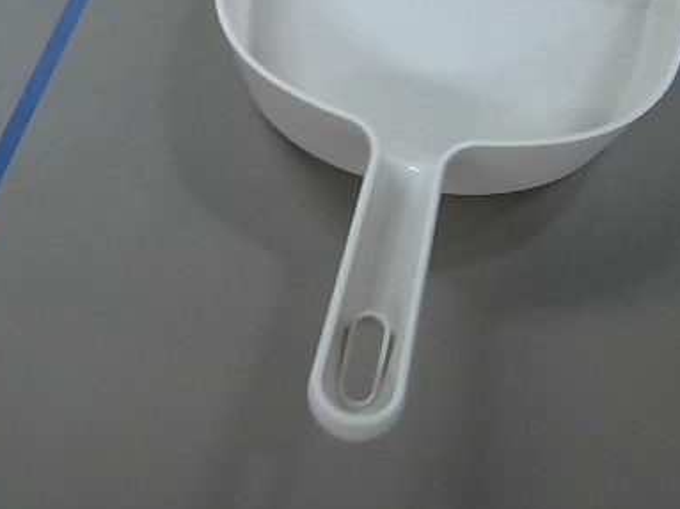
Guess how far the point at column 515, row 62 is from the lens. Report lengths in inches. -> The camera is 16.6 in from the point at column 515, row 62.
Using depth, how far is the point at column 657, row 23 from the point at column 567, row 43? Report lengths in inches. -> Roughly 1.8 in.
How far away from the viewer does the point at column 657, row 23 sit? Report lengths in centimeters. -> Maybe 42.5 cm.
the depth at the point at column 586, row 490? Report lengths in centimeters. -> The point at column 586, row 490 sits about 34.7 cm away.
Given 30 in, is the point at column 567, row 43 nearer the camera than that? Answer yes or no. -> yes
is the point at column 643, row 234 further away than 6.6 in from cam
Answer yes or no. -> yes
